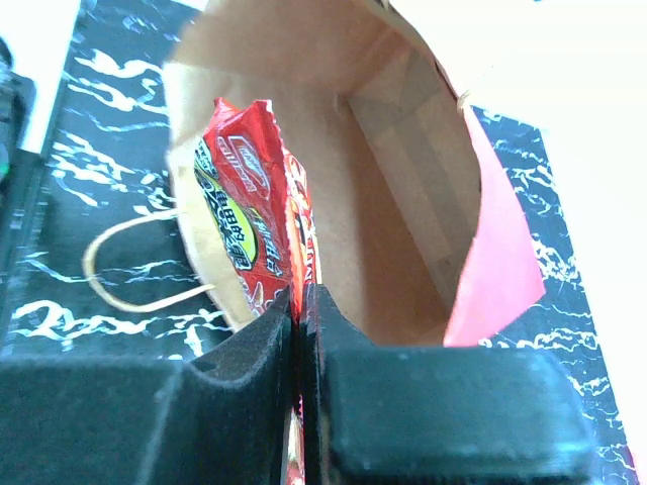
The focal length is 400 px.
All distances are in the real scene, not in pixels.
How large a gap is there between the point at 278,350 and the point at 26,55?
428 mm

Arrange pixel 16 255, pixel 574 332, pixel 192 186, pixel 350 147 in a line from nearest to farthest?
pixel 16 255
pixel 192 186
pixel 350 147
pixel 574 332

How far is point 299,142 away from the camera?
45.1 cm

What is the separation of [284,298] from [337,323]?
2.9 centimetres

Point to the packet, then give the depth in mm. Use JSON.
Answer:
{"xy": [243, 217], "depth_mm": 158}

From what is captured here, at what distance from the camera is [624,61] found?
1.976 ft

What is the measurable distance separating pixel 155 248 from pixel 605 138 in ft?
2.231

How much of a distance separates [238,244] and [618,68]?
72.4 cm

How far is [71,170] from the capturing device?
342 millimetres

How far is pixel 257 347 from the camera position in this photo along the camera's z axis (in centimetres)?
8.4

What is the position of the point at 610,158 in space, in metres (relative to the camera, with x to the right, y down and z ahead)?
(0.447, -0.138, 0.615)

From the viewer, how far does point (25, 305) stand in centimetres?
29.5

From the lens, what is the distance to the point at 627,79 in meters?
0.610

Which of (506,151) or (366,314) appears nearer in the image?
(366,314)

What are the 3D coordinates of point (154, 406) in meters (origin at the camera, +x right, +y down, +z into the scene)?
(-0.014, 0.013, 0.032)

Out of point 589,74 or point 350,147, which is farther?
point 589,74

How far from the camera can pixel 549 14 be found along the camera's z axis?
1.761 ft

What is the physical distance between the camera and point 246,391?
0.178 ft
